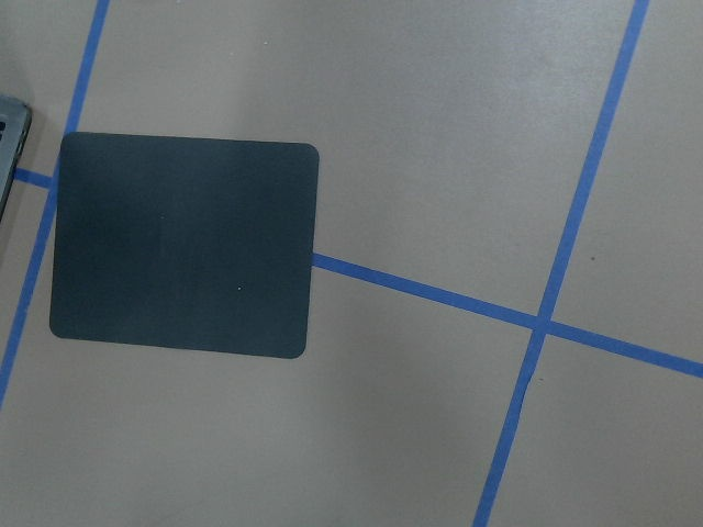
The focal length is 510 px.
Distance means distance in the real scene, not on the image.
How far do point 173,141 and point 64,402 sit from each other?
228mm

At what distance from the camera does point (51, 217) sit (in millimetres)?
407

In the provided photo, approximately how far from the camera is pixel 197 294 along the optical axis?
1.300ft

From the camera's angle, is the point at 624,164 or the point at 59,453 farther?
the point at 59,453

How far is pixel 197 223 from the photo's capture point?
396 mm

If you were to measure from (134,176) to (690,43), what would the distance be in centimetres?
42.7

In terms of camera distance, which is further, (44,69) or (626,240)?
(44,69)

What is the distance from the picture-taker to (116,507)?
15.92 inches

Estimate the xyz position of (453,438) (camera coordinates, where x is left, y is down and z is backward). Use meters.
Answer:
(-0.076, 0.133, -0.380)

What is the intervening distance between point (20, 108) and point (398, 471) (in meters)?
0.410

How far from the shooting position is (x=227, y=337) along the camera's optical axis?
0.394 metres

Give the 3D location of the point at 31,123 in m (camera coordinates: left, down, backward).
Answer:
(0.259, -0.112, -0.408)

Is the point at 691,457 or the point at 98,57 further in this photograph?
the point at 98,57

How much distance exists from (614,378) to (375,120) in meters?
0.260

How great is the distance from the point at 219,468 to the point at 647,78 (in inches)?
17.12

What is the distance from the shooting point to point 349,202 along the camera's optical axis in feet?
1.265

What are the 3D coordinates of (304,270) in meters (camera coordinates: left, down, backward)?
(0.036, 0.007, -0.389)

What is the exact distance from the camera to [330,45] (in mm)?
386

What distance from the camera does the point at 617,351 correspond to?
0.370 m

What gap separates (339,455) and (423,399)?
0.077m

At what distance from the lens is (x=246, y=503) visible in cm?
39.5
